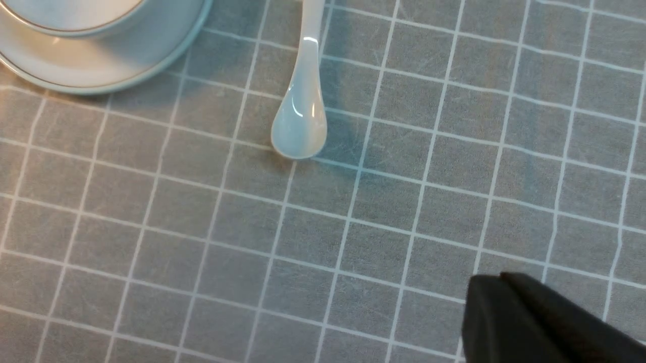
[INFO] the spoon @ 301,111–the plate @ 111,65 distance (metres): 0.143
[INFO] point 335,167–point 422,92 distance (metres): 0.088
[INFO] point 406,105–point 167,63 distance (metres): 0.178
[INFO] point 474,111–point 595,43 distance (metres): 0.109
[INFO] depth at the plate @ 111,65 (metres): 0.337
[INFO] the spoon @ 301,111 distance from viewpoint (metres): 0.337
